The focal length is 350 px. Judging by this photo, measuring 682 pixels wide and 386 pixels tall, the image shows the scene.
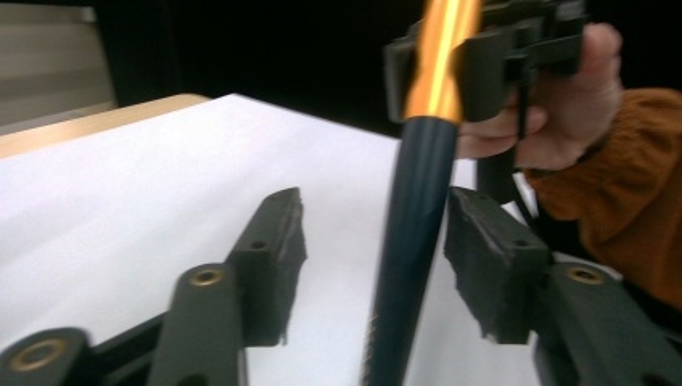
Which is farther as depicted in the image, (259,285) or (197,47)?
(197,47)

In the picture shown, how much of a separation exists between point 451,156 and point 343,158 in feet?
1.195

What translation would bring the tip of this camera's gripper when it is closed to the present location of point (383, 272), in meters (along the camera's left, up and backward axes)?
(-0.002, -0.014, 0.019)

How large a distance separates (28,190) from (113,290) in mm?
154

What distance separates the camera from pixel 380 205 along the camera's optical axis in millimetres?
369

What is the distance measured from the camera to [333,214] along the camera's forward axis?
33.9 centimetres

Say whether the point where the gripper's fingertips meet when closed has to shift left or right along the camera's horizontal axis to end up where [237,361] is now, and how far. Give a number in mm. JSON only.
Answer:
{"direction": "left", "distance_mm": 25}

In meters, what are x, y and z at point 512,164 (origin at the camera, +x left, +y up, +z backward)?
(-0.098, 0.016, -0.200)

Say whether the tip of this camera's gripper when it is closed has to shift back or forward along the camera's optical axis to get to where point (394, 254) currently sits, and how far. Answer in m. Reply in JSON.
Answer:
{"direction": "back", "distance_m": 0.021}

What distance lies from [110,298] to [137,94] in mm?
1306

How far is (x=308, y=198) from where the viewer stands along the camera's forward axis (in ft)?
1.168

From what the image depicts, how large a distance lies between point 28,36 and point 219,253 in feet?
5.126

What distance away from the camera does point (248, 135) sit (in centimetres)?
46.7

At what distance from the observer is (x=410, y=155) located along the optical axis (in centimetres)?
9.4

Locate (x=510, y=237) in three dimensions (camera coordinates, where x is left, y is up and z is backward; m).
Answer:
(-0.035, -0.009, -0.072)

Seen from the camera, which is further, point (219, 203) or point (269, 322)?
point (219, 203)

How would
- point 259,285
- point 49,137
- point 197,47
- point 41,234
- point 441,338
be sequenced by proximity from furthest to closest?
point 197,47, point 49,137, point 41,234, point 441,338, point 259,285

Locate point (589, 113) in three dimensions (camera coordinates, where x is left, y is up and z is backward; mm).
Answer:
(-127, 41, -177)

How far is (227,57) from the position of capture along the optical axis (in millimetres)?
1217

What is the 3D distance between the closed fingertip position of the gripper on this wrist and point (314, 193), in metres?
0.256

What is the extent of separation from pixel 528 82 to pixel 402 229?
0.074 meters

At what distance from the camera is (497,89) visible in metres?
0.099

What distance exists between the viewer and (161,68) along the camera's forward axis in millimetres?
1315

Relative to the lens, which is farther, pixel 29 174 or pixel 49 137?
pixel 49 137

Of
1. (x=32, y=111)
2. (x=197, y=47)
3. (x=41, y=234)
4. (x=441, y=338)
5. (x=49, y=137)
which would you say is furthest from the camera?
(x=32, y=111)

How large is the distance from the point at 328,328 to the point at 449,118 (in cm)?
17.2

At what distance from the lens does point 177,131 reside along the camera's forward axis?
44.4cm
